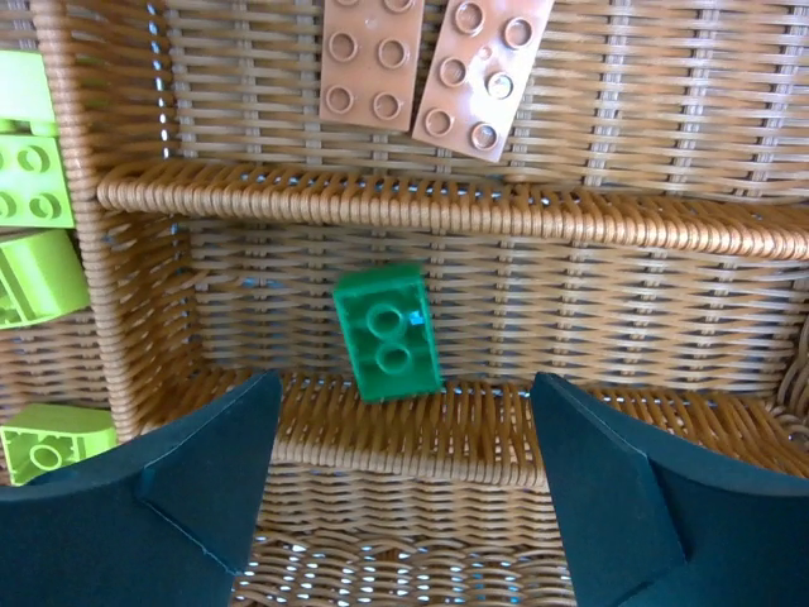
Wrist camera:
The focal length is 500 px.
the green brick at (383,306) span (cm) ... 4.8
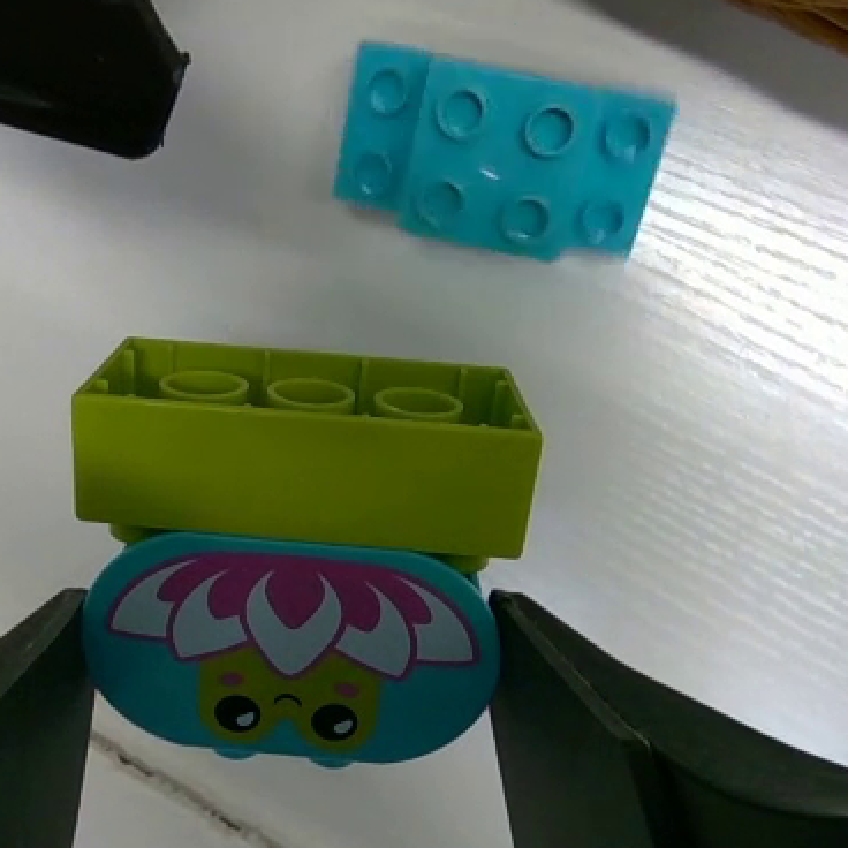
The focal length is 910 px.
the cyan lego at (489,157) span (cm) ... 6.4
